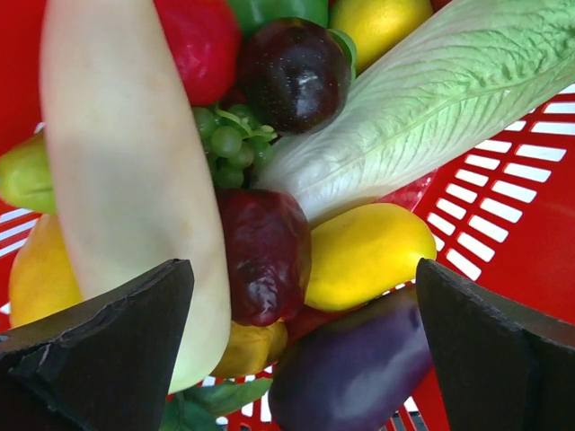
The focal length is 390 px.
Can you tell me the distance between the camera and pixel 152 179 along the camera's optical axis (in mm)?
161

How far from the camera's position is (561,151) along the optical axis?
0.769ft

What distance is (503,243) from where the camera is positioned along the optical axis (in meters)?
0.243

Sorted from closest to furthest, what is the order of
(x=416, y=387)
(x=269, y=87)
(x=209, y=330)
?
(x=209, y=330)
(x=269, y=87)
(x=416, y=387)

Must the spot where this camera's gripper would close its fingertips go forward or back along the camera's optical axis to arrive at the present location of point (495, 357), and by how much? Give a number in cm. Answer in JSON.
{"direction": "back", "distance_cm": 6.6}

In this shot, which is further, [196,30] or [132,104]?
[196,30]

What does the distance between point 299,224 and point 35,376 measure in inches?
6.91

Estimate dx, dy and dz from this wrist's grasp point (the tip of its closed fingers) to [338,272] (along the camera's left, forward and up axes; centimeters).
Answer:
(-2.6, 9.7, -1.6)

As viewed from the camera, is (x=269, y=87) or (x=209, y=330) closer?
(x=209, y=330)

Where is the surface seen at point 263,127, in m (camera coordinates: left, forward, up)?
(0.013, 0.226, 0.050)

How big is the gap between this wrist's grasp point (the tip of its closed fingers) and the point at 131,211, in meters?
0.073

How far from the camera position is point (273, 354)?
0.897 feet

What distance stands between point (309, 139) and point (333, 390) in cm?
15.8

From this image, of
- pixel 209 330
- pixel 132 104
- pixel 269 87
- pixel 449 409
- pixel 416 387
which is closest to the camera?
pixel 449 409

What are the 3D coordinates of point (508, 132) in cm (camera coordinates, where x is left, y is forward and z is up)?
(-16.8, 28.7, 6.3)

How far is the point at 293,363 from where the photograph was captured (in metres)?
0.251

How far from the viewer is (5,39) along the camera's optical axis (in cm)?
16.5

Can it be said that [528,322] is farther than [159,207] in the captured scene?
No

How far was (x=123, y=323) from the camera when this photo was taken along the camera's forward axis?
0.316 feet

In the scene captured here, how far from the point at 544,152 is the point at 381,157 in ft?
0.363

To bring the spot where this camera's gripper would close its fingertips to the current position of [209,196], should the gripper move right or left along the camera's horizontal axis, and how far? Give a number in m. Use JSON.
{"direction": "left", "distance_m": 0.042}

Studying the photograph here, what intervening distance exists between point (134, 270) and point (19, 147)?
8.9 cm

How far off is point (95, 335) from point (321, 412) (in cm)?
18.3

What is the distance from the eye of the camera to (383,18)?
241 millimetres

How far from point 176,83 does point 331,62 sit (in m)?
0.086

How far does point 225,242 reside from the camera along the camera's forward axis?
218 millimetres

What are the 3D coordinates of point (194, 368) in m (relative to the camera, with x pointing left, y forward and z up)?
(0.042, 0.178, -0.069)
